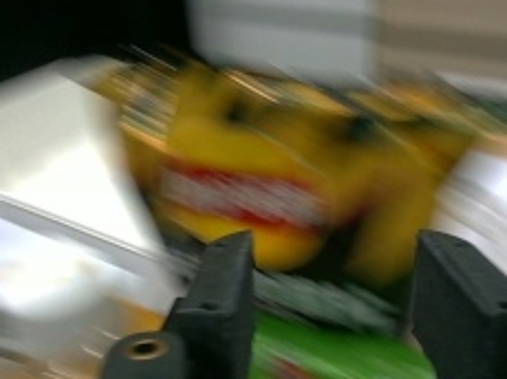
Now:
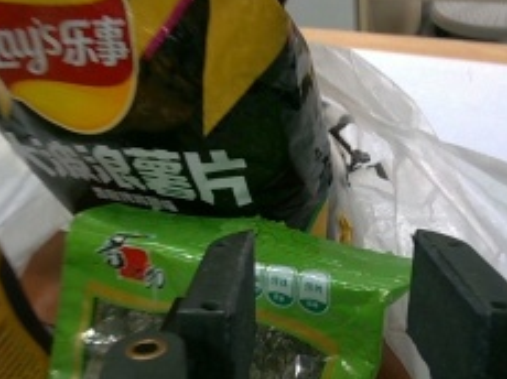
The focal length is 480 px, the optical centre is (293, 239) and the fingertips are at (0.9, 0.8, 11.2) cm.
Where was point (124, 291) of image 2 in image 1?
out of view
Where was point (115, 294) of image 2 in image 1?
out of view
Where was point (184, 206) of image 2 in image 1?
[324, 327]
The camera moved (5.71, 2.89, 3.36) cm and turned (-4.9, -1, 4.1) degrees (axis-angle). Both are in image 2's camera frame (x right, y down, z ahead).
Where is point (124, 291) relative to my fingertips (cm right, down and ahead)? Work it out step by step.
Match in image 1: out of view, so can't triangulate
Depth ≈ 15.0 cm
Right of the camera = (x − centre x) × depth ÷ focal length = (124 − 293) × 15.0 ÷ 480 = -5.3 cm
Down from the camera = (y − centre y) × depth ÷ focal length = (291 − 239) × 15.0 ÷ 480 = 1.6 cm
From the fingertips = (right, down, depth) − fingertips = (-5.3, 1.6, 15.0) − (0.9, 0.8, 11.2) = (-6.2, 0.8, 3.8) cm
Between the fingers? no
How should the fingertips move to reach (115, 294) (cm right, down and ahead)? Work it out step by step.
Match in image 1: out of view, so can't triangulate
Depth ≈ 15.1 cm
Right of the camera = (x − centre x) × depth ÷ focal length = (115 − 293) × 15.1 ÷ 480 = -5.6 cm
Down from the camera = (y − centre y) × depth ÷ focal length = (294 − 239) × 15.1 ÷ 480 = 1.7 cm
From the fingertips = (right, down, depth) − fingertips = (-5.6, 1.7, 15.1) − (0.9, 0.8, 11.2) = (-6.5, 0.9, 3.9) cm
Between the fingers? no
